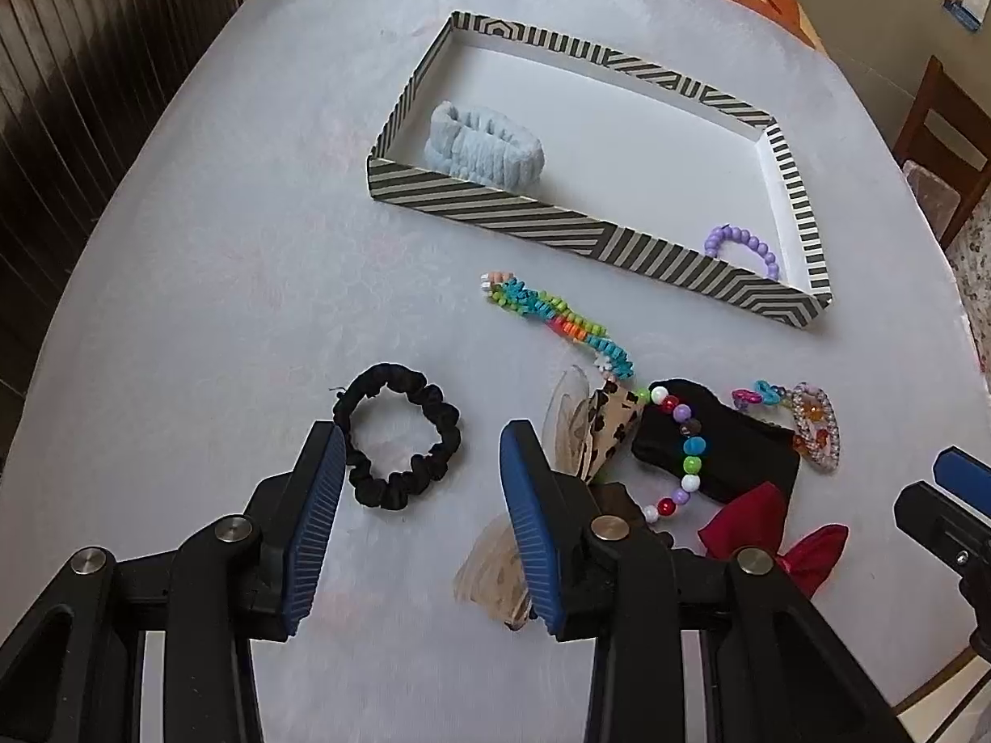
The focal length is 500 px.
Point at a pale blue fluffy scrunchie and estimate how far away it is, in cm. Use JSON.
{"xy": [479, 145], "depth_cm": 29.1}
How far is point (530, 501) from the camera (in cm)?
8.8
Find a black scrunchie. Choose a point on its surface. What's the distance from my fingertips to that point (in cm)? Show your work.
Where the fingertips would meet: pixel (423, 434), depth: about 13.1 cm
Black scrunchie: pixel (376, 491), depth: about 21.1 cm
Forward = object depth - fingertip depth = 21.1 - 13.1 = 8.0 cm
Right of the fingertips: about -2.1 cm
Down from the fingertips: about 4.9 cm
Straight-line distance = sqrt(forward^2 + right^2 + down^2) = sqrt(8.0^2 + (-2.1)^2 + 4.9^2) = 9.6 cm
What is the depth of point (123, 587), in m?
0.063
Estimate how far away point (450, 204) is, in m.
0.299
